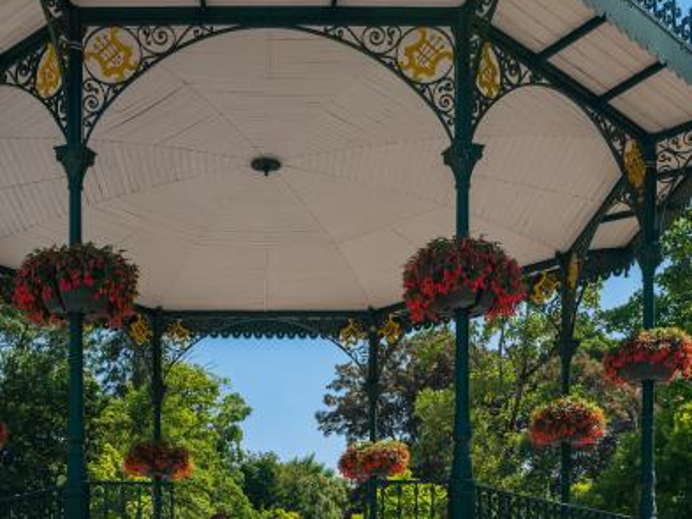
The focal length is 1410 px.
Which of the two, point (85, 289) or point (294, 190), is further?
point (294, 190)

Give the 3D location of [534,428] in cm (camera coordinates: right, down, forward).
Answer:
(248, 223, 1869)

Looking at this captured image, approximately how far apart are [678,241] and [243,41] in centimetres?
1812

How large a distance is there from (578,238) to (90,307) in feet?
27.4

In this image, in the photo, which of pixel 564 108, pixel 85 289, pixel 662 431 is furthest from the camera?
pixel 662 431

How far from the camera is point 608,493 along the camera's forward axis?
2551 cm

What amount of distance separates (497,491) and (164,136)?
610 centimetres

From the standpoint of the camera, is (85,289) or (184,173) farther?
(184,173)

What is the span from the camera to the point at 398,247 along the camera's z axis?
2053 cm

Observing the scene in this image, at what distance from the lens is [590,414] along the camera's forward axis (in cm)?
1854

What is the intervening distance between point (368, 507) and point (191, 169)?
5318mm

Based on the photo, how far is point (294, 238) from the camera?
66.6 feet

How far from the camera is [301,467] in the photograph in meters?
57.5

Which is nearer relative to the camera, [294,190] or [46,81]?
[46,81]

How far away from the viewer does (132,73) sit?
1343 cm

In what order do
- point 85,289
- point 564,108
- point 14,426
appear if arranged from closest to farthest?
1. point 85,289
2. point 564,108
3. point 14,426

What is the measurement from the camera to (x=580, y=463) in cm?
4225

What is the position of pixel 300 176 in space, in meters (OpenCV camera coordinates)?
(-0.59, -1.07, 18.31)

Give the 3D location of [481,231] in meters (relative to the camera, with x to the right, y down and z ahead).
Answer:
(1.85, -0.38, 19.50)

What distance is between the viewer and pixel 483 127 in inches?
648

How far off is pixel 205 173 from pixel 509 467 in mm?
20463

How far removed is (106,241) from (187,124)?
4.59 meters

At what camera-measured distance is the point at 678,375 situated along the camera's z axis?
53.1 feet
